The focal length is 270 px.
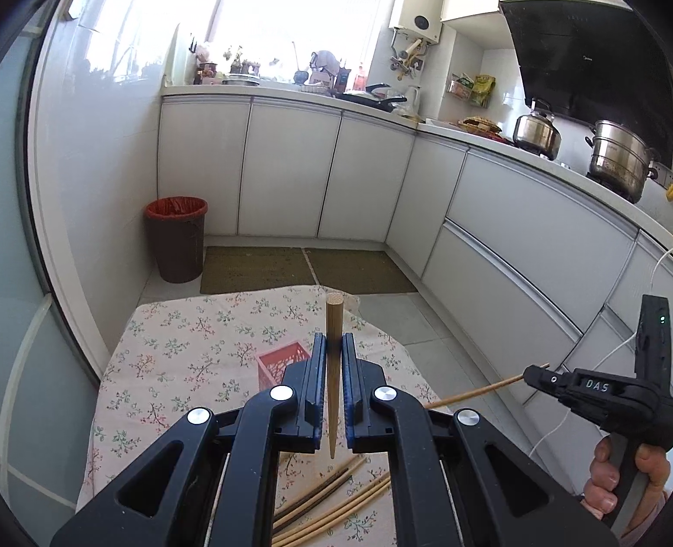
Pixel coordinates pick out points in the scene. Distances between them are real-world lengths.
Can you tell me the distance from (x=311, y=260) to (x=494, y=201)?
87.8 centimetres

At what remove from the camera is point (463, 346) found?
984 mm

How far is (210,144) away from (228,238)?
0.473 meters

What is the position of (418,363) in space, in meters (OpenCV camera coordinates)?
(0.294, 0.319, 0.885)

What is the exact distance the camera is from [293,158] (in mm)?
1102

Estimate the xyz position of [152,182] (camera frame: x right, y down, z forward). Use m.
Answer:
(-0.778, -0.385, 0.884)

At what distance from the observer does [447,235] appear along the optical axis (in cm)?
103.8

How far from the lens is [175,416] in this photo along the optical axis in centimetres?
31.5

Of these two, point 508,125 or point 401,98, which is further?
point 508,125

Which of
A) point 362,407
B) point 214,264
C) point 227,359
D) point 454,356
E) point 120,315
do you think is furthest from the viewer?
point 214,264

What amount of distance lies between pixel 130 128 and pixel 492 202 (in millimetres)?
1250

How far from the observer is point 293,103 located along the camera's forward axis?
956 mm

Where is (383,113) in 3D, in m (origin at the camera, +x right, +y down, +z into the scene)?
(0.218, -0.746, 1.075)

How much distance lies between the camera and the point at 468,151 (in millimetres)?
884

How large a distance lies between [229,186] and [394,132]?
0.817 meters

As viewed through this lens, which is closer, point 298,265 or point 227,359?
point 227,359

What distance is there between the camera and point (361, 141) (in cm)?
114.1

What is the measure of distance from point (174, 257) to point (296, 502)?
93.6 cm

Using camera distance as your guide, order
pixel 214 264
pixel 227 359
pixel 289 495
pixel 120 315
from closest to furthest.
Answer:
pixel 289 495, pixel 227 359, pixel 120 315, pixel 214 264

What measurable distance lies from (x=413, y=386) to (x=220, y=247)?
112.1 centimetres

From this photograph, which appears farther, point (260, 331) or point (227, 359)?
point (260, 331)

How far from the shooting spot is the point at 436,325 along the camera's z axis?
1.090 meters

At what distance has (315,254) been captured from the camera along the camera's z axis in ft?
4.553
